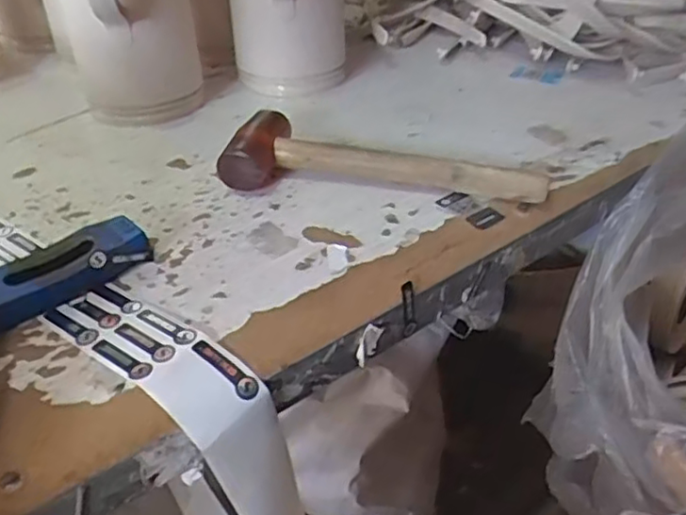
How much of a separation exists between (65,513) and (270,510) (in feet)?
0.526

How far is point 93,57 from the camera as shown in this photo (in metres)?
0.697

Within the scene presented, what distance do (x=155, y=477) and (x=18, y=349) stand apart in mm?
136

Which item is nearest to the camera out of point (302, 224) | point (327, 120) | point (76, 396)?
point (76, 396)

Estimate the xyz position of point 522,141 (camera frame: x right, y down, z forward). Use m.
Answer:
(0.184, -0.119, 0.674)

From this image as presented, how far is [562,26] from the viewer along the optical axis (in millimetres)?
822

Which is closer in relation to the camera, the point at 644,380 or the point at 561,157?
the point at 644,380

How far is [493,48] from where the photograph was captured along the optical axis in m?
0.900

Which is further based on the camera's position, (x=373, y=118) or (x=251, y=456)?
(x=373, y=118)

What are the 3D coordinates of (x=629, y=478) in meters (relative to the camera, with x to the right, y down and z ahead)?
(0.250, 0.192, 0.572)

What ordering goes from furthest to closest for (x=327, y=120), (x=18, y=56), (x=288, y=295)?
1. (x=18, y=56)
2. (x=327, y=120)
3. (x=288, y=295)

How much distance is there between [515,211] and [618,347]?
157 mm

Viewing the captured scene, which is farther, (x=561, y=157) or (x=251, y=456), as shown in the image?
(x=561, y=157)

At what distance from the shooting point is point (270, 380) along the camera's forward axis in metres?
0.442

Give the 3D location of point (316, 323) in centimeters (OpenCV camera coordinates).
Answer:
(-1.9, 4.7, 47.4)

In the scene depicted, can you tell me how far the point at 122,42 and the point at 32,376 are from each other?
388mm

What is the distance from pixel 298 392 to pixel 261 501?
0.279ft

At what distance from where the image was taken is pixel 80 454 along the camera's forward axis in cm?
38.1

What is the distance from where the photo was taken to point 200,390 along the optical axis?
1.377 ft

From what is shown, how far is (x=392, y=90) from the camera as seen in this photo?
2.740ft

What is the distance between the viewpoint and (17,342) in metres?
0.460

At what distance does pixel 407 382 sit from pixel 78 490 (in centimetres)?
68.3

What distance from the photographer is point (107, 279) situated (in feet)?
1.678
